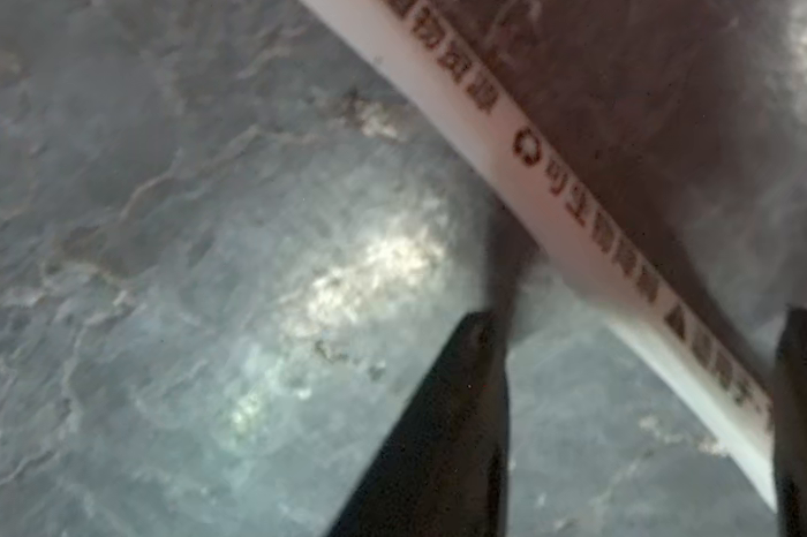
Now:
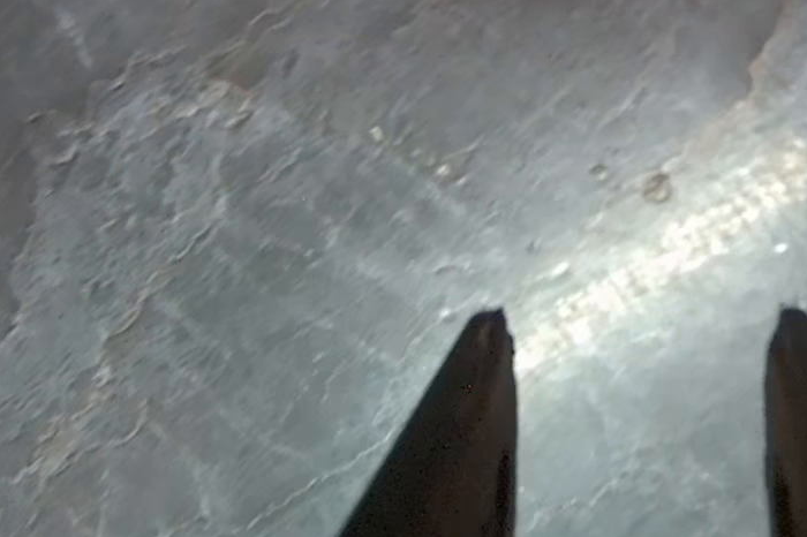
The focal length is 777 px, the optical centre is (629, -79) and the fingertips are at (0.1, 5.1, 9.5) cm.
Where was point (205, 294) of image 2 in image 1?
[39, 530]
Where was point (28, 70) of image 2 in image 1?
out of view
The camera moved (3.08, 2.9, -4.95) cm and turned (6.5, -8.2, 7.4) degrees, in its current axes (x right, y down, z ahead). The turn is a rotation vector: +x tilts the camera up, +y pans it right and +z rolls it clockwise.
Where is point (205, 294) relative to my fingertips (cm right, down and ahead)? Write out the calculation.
Same point in image 1: (39, 530)
Lens distortion: small
With the camera's turn undone = (39, 530) rotated by (-6.5, 8.2, -7.4) degrees = (235, 689)
Parallax in y = 689 − 294 = 395 px
Pixels from centre = 689 − (-79) = 768 px
Depth = (focal length × move down − pixels from centre × move ahead) / parallax = (777 × 2.9 − 768 × (-4.95)) / 395 = (2253.3 − (-3801.6)) / 395 = 6054.9 / 395 = 15.3 cm
Right of the camera ≈ -8.4 cm
Down from the camera ≈ 6.9 cm
Offset = (right, down, depth) − fingertips = (-8.4, 6.9, 15.3) − (0.1, 5.1, 9.5) = (-8.5, 1.8, 5.8) cm
Between the fingers? no
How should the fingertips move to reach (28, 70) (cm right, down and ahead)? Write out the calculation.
Same point in image 1: out of view, so can't triangulate
Depth ≈ 14.9 cm
Right of the camera ≈ -11.6 cm
Down from the camera ≈ 2.7 cm
Offset = (right, down, depth) − fingertips = (-11.6, 2.7, 14.9) − (0.1, 5.1, 9.5) = (-11.7, -2.4, 5.4) cm
Between the fingers? no
